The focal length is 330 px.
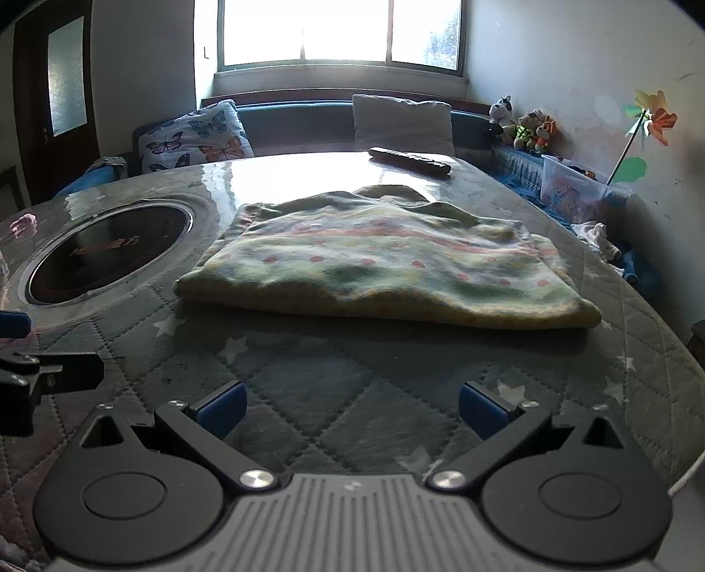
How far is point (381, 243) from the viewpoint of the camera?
9.74 inches

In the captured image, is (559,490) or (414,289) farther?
(414,289)

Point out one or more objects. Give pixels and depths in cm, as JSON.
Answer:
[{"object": "black remote control", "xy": [410, 161], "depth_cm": 53.2}, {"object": "garment", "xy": [383, 264], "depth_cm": 22.2}]

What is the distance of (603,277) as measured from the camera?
278 mm

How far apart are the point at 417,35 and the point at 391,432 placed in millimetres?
3042

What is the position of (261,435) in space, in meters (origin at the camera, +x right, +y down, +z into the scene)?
(-0.045, 0.063, 0.145)

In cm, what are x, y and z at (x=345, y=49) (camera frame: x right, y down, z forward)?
(-6.4, -208.3, 206.0)

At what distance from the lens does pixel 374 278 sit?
21.3cm

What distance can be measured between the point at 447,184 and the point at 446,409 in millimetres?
408

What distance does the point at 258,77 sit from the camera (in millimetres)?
1985

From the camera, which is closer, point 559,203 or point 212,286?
point 212,286

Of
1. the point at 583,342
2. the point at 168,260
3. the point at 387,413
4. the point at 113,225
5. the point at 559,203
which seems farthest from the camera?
the point at 559,203

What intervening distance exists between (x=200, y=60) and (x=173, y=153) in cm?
82.9

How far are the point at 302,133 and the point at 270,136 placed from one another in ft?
0.621

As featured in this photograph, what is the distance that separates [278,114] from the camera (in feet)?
5.262

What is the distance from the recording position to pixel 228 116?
1453 mm

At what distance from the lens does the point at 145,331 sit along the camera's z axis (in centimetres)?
19.7

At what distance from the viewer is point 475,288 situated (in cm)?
22.0
